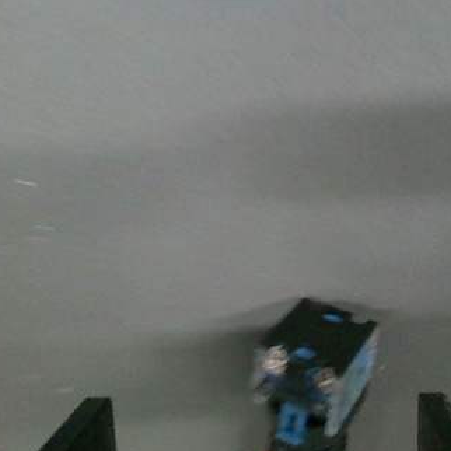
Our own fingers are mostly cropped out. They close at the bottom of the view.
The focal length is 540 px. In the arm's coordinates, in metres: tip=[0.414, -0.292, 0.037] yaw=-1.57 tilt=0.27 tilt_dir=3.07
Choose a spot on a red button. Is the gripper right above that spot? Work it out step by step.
Red button: at (315, 377)
Going straight down, the gripper lands at: (271, 405)
Offset right in the image ≈ 0.015 m
Offset up in the image ≈ 0.015 m
Image right, in the arm's axes = (cos(yaw), sin(yaw)) = (cos(-1.57), sin(-1.57)) = (0.001, -1.000)
Image up, in the arm's axes = (-sin(yaw), cos(yaw)) = (1.000, 0.001)
Move = offset right × image right + offset up × image up = 0.015 × (0.001, -1.000) + 0.015 × (1.000, 0.001) = (0.015, -0.015) m
Target = tip + move = (0.414, -0.292) + (0.015, -0.015) = (0.429, -0.307) m
Distance to move = √(0.015² + (-0.015)²) = 0.021 m
Lined up (within 0.02 m)? 0.021 ≥ 0.02, so no
